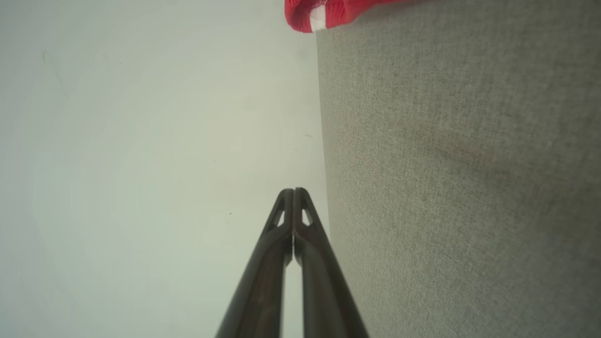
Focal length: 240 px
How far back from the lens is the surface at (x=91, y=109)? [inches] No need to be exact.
Approx. 14 inches
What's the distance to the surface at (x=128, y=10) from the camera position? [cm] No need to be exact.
Approx. 32 centimeters
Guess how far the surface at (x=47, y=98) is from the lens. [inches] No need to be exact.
Approx. 13 inches
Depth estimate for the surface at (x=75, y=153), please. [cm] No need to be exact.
Approx. 38 centimeters
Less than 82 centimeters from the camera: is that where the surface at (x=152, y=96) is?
Yes
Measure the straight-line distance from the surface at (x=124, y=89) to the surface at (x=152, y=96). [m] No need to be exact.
Approx. 0.04 meters
